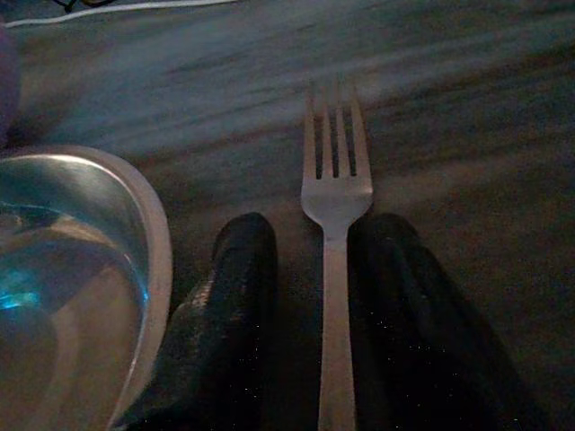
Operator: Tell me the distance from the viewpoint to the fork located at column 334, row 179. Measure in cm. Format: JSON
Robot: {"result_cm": 11.8}
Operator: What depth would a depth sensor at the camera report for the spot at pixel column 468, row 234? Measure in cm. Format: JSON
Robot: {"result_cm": 10.1}
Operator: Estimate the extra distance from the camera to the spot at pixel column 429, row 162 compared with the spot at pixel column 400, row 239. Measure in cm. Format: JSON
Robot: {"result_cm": 3.2}
